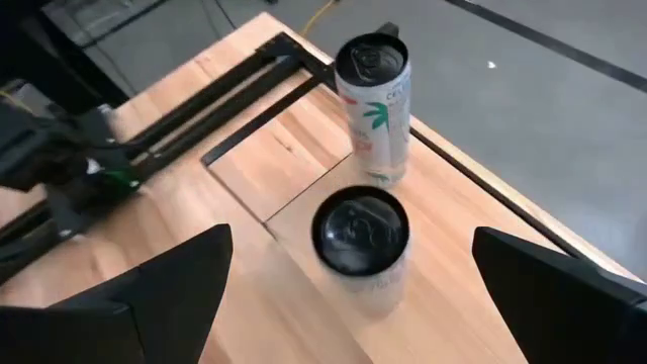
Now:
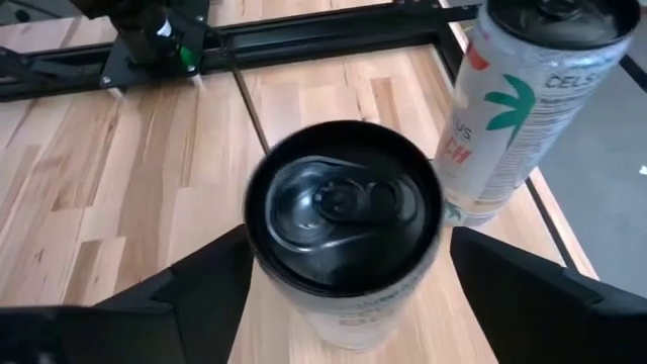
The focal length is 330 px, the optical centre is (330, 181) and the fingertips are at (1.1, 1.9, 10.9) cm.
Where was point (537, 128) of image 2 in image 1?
[396, 117]
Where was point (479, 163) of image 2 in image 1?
[380, 147]
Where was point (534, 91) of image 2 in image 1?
[384, 103]
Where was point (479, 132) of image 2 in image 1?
[370, 132]
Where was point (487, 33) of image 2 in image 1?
[346, 87]
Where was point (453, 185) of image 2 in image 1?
[374, 164]
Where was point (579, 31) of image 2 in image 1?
[387, 67]
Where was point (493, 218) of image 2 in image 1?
[408, 168]
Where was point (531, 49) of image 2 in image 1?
[372, 88]
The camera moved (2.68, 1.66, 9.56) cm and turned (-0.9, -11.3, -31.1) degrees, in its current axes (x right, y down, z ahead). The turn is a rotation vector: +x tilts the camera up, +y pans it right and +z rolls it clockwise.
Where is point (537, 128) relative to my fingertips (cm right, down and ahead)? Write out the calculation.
In image 1: (396, 117)
Lens distortion: small
Corrected for the turn = (396, 117) rotated by (0.9, 11.3, 31.1) degrees = (492, 172)
Shift in x = 492 - 537 = -45 px
Pixels from centre = 492 - 330 = 162 px
Depth = (focal length * move right - pixels from centre * move ahead) / shift = (330 * 2.68 - 162 * 9.56) / (-45) = (884.4 - 1548.72) / (-45) = -664.32 / (-45) = 14.8 cm
Right of the camera = (x - centre x) * depth / focal length = (537 - 330) * 14.8 / 330 = 9.3 cm
Down from the camera = (y - centre y) * depth / focal length = (128 - 181) * 14.8 / 330 = -2.4 cm
From the fingertips = (right, down, depth) - fingertips = (9.3, -2.4, 14.8) - (1.1, 1.9, 10.9) = (8.2, -4.3, 3.9) cm
Is that point where the fingertips would close? no
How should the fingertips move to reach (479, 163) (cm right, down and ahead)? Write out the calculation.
In image 1: (380, 147)
Lens distortion: small
Corrected for the turn = (380, 147) rotated by (0.9, 11.3, 31.1) degrees = (459, 190)
Shift in y = 190 - 163 = 27 px
Pixels from centre = 190 - 181 = 9 px
Depth = (focal length * move down - pixels from centre * move ahead) / shift = (330 * 1.66 - 9 * 9.56) / 27 = (547.8 - 86.04) / 27 = 461.76 / 27 = 17.1 cm
Right of the camera = (x - centre x) * depth / focal length = (479 - 330) * 17.1 / 330 = 7.7 cm
Down from the camera = (y - centre y) * depth / focal length = (163 - 181) * 17.1 / 330 = -0.9 cm
From the fingertips = (right, down, depth) - fingertips = (7.7, -0.9, 17.1) - (1.1, 1.9, 10.9) = (6.6, -2.8, 6.2) cm
Is that point where the fingertips would close? no
